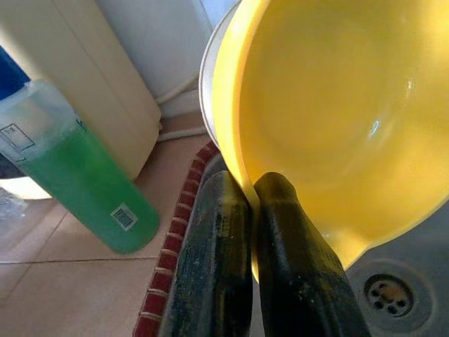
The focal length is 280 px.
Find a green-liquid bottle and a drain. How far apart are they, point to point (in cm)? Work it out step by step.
Green-liquid bottle: pixel (77, 175), depth: about 22.7 cm
Drain: pixel (386, 295), depth: about 32.4 cm
Offset across the image: about 33.5 cm
Depth offset = 32.4 - 22.7 = 9.7 cm
Distance = sqrt(offset across the image^2 + depth offset^2) = sqrt(33.5^2 + 9.7^2) = 34.9 cm
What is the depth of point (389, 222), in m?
0.121
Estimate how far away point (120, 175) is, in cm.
26.3
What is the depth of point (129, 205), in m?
0.265
